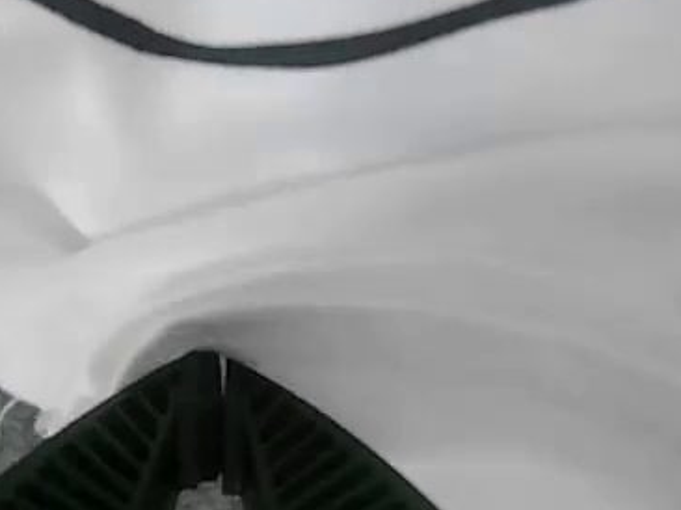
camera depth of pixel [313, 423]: 11.2 cm
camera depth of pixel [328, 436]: 11.0 cm
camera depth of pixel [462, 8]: 9.9 cm
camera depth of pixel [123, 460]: 10.3 cm
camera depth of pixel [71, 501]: 9.5 cm
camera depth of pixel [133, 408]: 11.4 cm
